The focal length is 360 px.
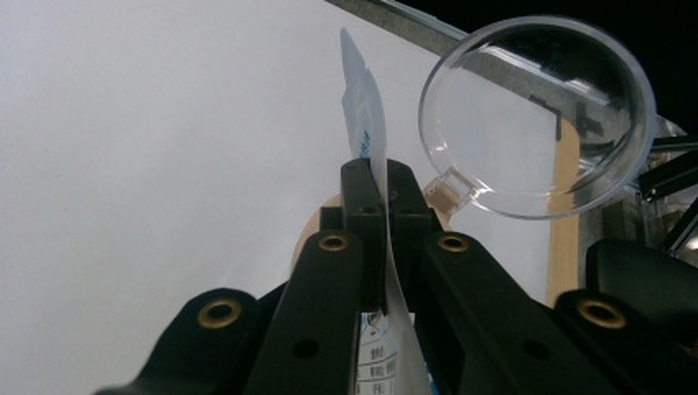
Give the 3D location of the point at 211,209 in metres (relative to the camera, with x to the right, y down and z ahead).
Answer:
(-0.093, 0.008, 0.241)

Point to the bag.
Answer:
[362, 99]

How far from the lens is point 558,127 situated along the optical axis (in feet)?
1.25

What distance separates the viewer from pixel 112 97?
0.843 ft

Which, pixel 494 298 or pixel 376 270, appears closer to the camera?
pixel 494 298

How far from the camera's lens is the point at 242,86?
0.29m

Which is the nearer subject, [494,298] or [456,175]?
[494,298]

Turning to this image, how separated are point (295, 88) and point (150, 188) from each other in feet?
0.46

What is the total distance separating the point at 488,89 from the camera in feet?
1.21

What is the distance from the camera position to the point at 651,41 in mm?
1048

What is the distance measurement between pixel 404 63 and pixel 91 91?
26.5 centimetres

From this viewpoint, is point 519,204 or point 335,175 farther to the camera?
point 335,175

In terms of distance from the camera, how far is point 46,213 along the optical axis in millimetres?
214

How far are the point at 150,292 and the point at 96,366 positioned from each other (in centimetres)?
4.4

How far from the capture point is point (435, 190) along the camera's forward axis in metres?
0.17

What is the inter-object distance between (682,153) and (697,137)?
0.10 metres

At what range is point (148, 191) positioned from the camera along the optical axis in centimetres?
23.5

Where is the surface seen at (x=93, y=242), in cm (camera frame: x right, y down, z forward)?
(-15.5, 2.7, 21.4)
